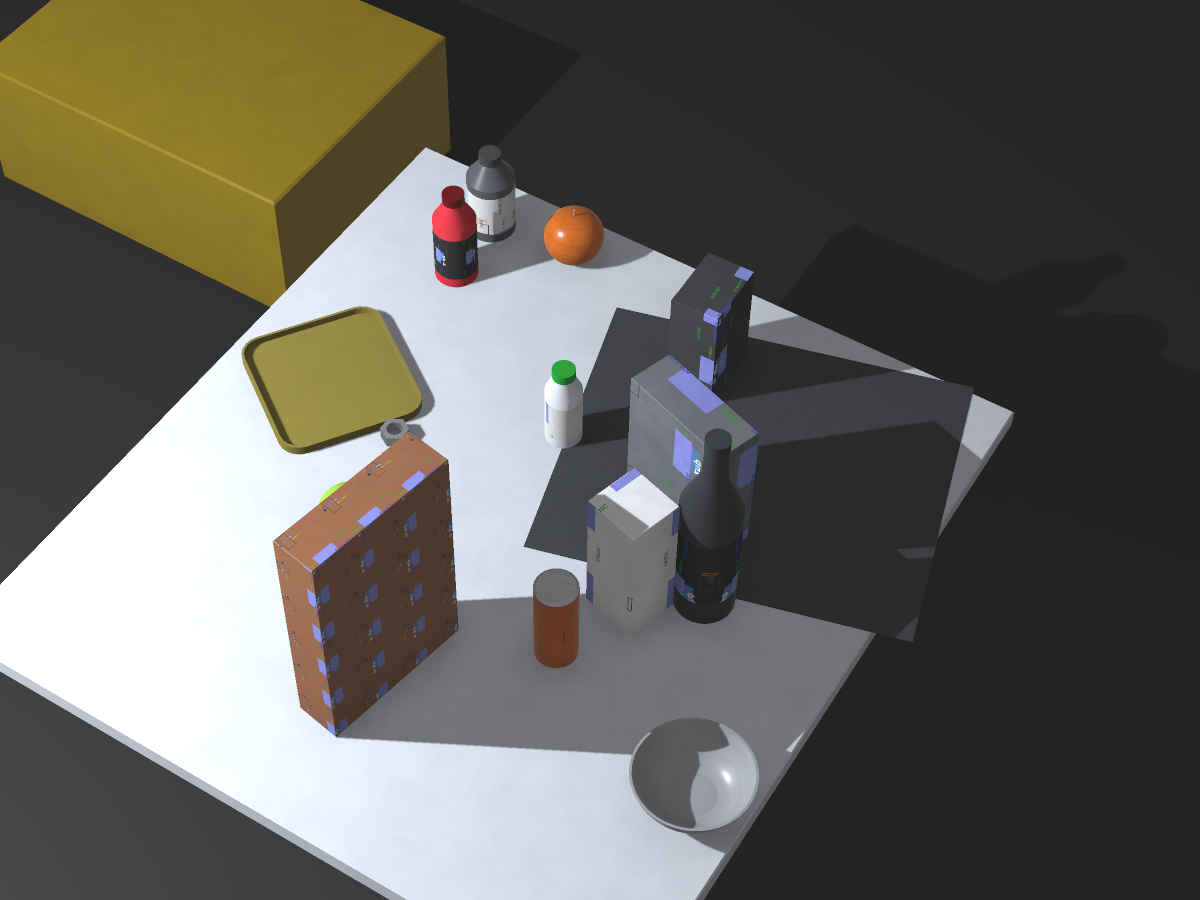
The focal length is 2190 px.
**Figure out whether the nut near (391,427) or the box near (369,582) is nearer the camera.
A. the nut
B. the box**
B

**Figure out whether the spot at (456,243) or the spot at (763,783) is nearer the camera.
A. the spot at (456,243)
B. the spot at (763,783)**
B

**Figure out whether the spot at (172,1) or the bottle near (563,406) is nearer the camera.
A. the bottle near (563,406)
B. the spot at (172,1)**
A

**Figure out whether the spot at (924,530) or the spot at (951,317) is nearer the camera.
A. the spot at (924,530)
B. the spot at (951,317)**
A

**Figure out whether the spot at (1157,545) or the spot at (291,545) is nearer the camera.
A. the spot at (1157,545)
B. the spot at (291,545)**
B

